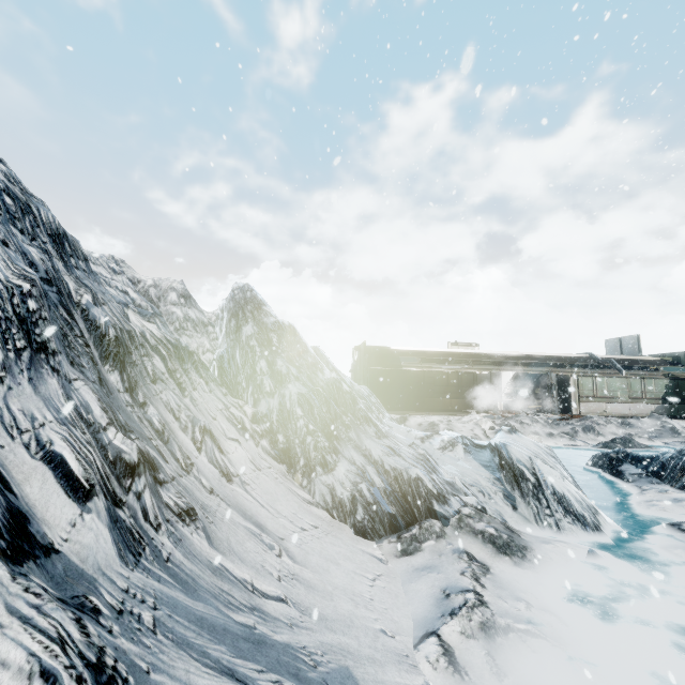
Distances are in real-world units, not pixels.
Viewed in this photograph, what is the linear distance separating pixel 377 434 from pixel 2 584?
6.26m

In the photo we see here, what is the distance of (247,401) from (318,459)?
240cm

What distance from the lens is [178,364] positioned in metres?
5.78

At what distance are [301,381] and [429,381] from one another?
16.1m

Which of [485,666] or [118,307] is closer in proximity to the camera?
[485,666]

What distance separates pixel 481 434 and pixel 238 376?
12237mm

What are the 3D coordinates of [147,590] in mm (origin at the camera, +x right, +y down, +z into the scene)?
(-1137, 1443, 1994)

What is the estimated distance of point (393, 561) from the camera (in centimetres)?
472

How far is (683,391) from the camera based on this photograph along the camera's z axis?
2394 cm

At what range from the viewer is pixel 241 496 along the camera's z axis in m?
4.49

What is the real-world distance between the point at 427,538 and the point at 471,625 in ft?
5.27

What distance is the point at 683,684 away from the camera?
316 cm

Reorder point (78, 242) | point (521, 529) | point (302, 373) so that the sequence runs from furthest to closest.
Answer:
point (302, 373) → point (521, 529) → point (78, 242)

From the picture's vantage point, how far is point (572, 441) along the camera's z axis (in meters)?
16.7

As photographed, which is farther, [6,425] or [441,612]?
[441,612]

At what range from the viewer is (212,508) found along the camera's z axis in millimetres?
3631

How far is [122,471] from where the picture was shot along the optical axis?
8.44ft

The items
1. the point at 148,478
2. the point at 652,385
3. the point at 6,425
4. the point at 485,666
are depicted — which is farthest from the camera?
the point at 652,385

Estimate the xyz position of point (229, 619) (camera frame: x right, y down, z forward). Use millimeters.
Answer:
(-792, 1941, 2402)

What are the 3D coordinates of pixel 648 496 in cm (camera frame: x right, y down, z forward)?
(734, 369, 823)

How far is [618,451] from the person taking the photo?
36.2 ft

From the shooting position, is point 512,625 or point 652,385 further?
point 652,385

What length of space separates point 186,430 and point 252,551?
1.81 m
